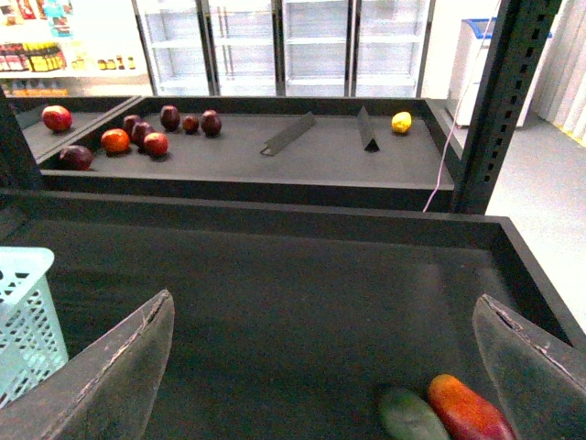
- the yellow fruit seen at <402, 122> depth value (mm): 1286
- the spot at <19, 156> depth value (mm): 879
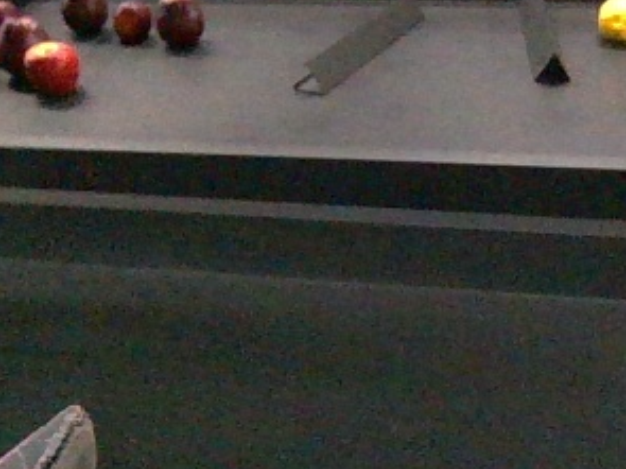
- the yellow fruit seen at <622, 15> depth value (mm): 1258
- the spot at <544, 132> depth value (mm): 1032
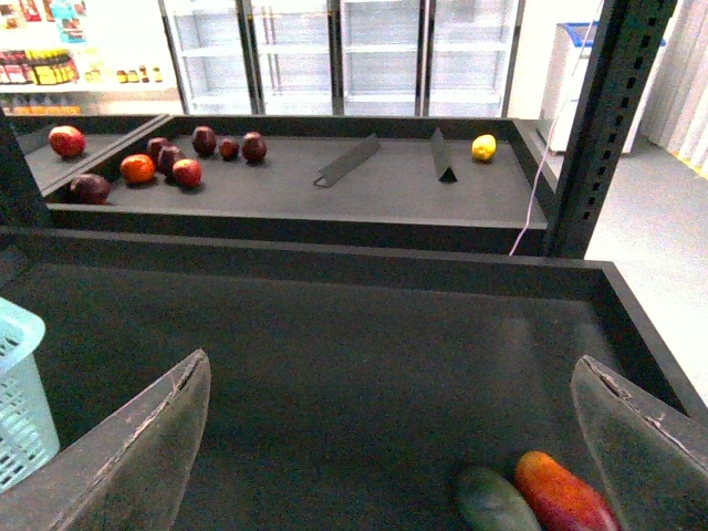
- the yellow fruit seen at <485, 147> depth value (mm): 1282
- the apple seen at <187, 173> depth value (mm): 1177
